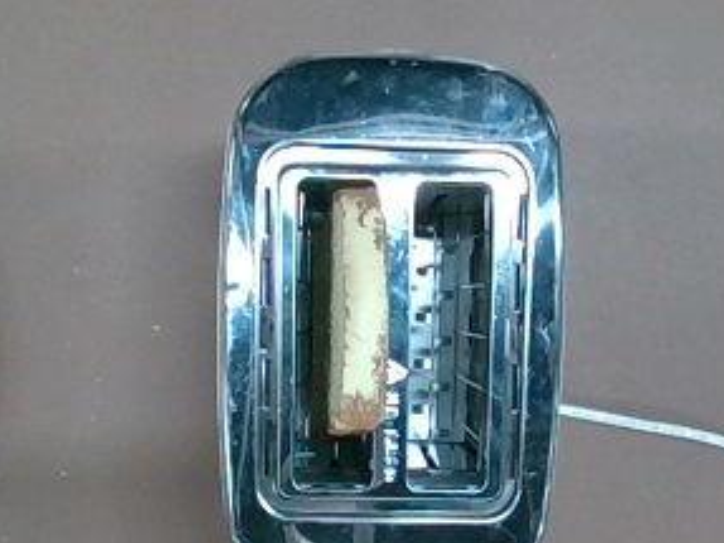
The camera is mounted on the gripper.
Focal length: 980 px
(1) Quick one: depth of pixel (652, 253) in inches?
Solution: 24.3 inches
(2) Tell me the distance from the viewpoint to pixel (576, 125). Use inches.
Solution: 24.4 inches
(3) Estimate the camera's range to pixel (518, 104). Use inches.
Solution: 17.3 inches
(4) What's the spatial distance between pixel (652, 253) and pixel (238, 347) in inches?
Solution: 12.0 inches
